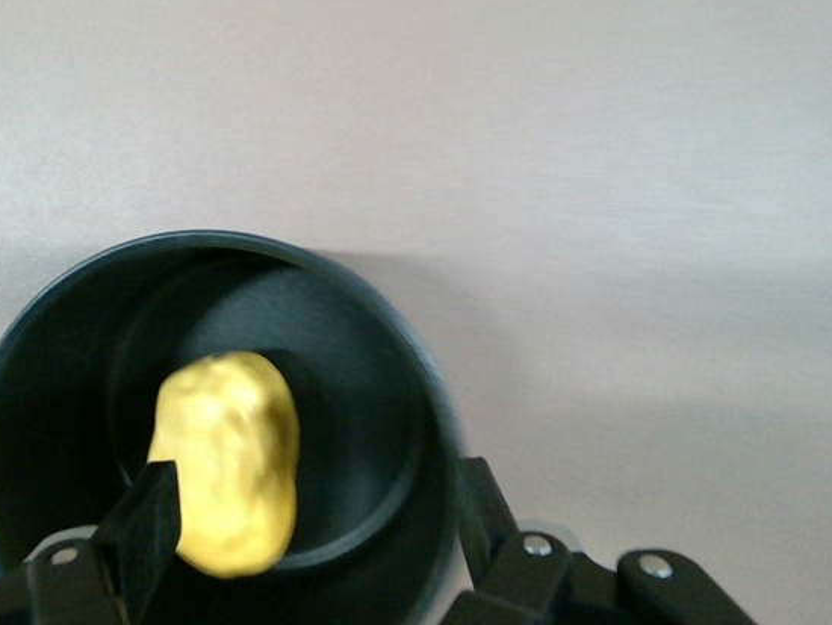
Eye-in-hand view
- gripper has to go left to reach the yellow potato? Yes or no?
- yes
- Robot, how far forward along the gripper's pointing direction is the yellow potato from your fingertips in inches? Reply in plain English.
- Around 2.6 inches forward.
